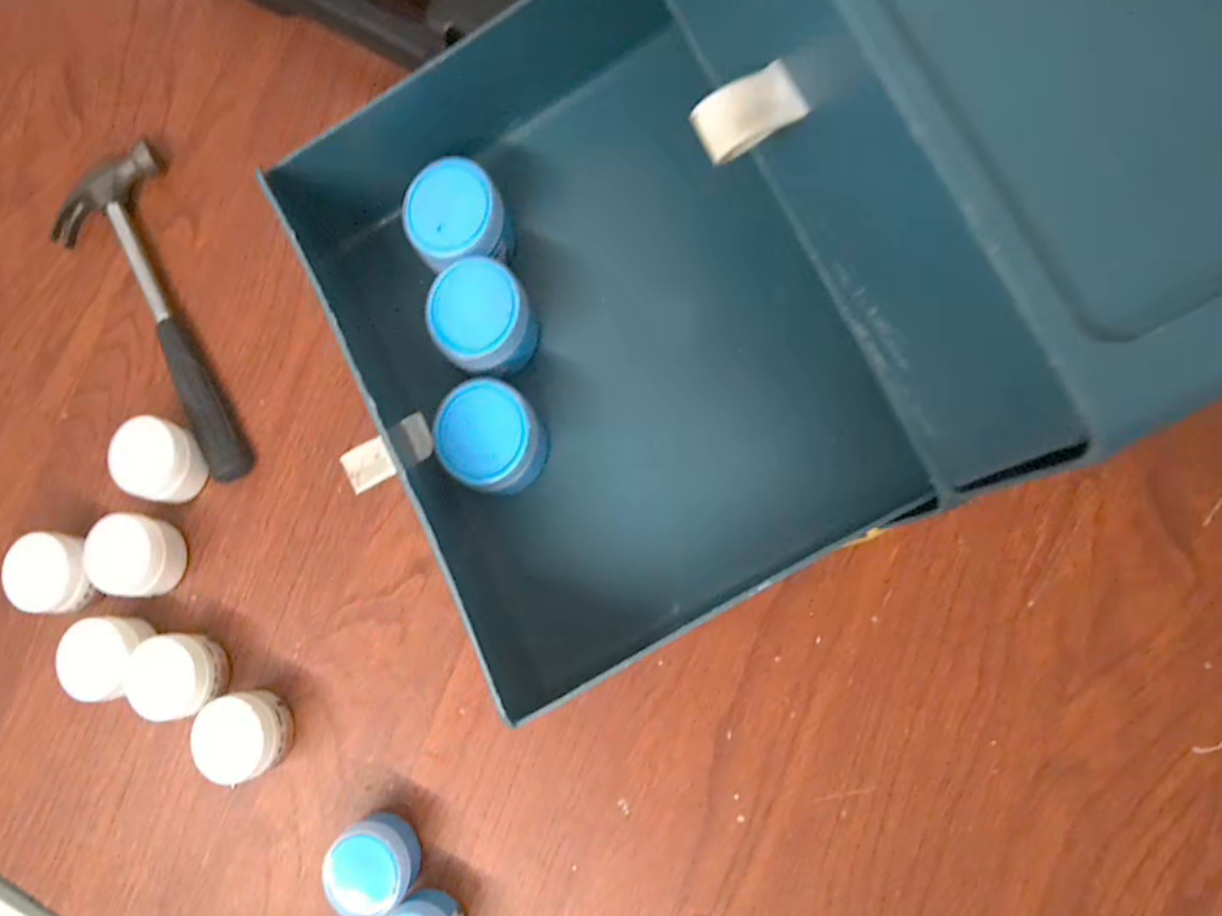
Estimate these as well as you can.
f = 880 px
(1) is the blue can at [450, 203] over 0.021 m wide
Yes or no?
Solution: yes
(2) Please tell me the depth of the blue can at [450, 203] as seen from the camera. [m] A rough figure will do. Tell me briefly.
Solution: About 0.29 m from the camera.
